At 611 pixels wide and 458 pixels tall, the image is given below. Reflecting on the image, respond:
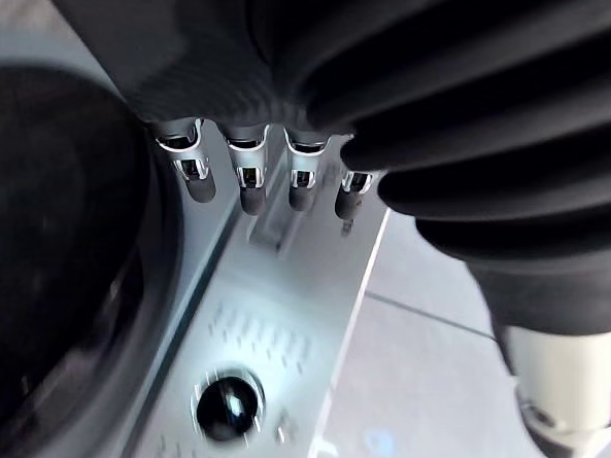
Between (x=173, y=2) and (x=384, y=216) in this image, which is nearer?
(x=173, y=2)

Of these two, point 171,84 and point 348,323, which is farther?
point 348,323

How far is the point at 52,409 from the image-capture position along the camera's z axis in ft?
0.69

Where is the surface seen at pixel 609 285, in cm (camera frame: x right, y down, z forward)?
(8.2, 1.5, 8.1)

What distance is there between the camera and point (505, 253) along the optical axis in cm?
7.6

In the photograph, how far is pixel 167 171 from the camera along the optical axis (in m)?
0.28

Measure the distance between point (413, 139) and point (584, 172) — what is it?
2.8 cm

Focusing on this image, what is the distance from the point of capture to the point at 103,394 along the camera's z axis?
22.2 centimetres

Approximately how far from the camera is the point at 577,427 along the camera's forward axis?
120 millimetres

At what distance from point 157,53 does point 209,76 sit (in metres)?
0.01

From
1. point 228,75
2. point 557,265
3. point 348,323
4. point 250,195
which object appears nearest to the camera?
point 557,265

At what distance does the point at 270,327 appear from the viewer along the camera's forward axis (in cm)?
23.9

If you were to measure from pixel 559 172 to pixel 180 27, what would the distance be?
8.4 centimetres

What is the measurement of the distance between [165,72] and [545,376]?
0.16m

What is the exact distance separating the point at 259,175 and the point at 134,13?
0.320ft

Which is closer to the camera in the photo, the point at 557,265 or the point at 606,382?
the point at 557,265

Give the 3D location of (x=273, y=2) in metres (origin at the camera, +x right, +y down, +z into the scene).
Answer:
(-0.006, -0.044, 0.063)

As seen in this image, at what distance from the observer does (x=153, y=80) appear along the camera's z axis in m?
0.10

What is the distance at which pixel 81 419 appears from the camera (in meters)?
0.22

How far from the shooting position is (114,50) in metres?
0.08

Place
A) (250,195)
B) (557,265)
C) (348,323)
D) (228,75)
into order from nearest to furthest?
(557,265), (228,75), (250,195), (348,323)

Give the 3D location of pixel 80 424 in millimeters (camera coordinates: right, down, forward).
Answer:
(-153, 134, 215)
